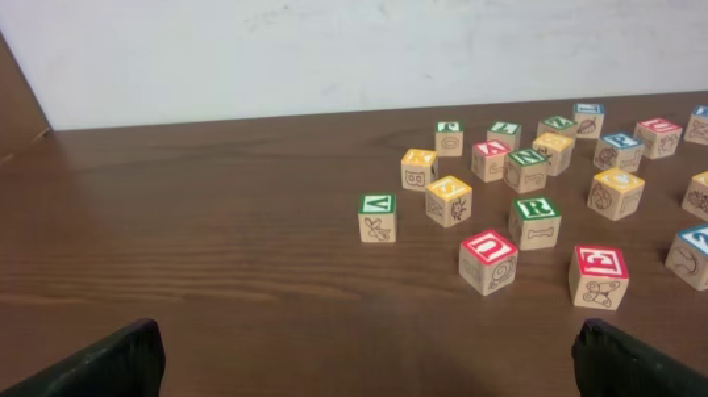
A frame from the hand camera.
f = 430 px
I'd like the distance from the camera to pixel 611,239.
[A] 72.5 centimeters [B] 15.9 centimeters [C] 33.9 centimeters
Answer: [C]
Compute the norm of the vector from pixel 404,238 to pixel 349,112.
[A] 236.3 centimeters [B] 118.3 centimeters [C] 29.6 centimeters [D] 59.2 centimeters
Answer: [C]
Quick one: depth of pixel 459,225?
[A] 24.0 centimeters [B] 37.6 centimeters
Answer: [B]
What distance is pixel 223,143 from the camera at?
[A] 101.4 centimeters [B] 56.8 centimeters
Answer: [B]
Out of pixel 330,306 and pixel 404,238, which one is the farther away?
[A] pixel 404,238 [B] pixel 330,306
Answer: [A]
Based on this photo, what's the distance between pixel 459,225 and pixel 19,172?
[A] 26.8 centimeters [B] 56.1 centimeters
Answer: [B]
